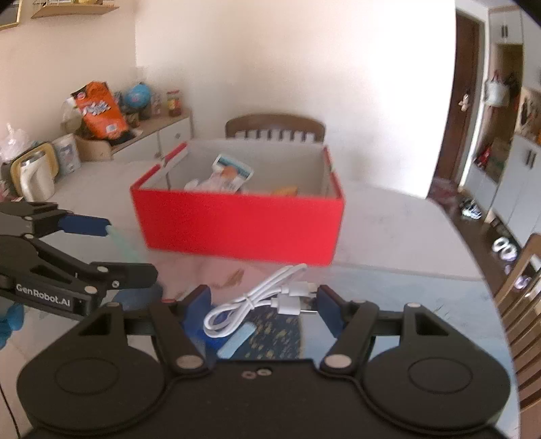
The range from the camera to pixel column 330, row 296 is 12 centimetres.
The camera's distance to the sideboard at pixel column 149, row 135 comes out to 90 centimetres.
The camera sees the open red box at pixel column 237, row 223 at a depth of 31 centimetres.
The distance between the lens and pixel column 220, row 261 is 35 centimetres.
